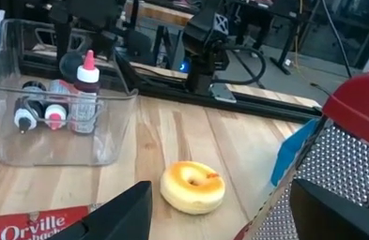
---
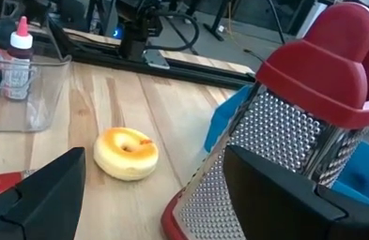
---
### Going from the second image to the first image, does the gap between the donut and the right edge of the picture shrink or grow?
shrink

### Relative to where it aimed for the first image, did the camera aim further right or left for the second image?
right

